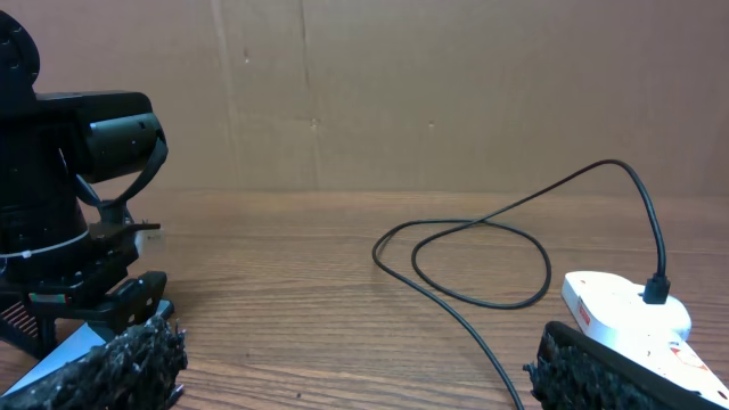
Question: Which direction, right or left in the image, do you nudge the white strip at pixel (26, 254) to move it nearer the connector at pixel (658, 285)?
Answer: right

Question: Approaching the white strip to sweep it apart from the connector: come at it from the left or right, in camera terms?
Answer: right

